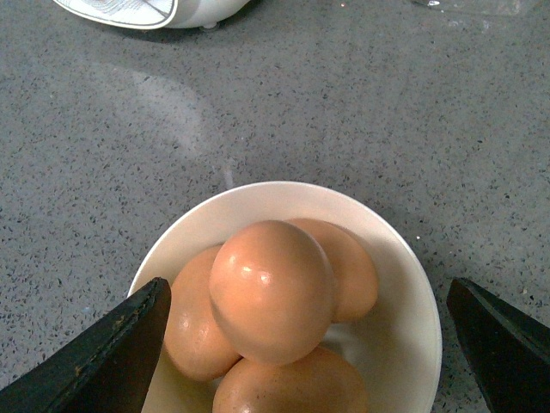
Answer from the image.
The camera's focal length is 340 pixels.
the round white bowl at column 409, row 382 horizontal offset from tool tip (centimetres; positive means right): 4.0
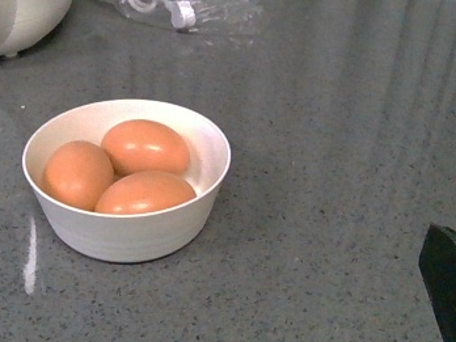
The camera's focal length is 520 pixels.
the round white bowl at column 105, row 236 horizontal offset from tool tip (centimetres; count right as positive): -3.5
